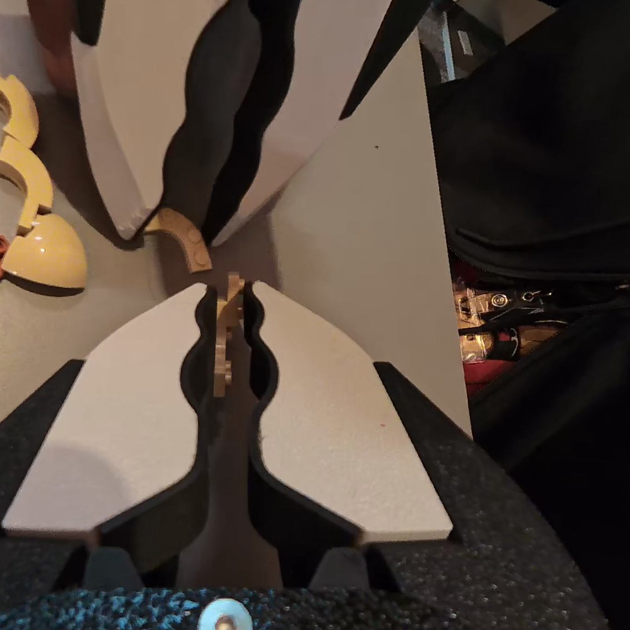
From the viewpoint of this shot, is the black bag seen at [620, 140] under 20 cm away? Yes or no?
no

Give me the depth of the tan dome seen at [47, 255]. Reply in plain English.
The tan dome seen at [47, 255] has a depth from the camera of 10.9 cm.

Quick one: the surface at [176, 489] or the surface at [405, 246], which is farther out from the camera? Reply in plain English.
Comparing the surface at [176, 489] and the surface at [405, 246], the more distant object is the surface at [405, 246].

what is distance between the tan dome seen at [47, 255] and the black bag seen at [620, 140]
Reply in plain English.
The real-world distance between the tan dome seen at [47, 255] and the black bag seen at [620, 140] is approximately 29.1 cm.

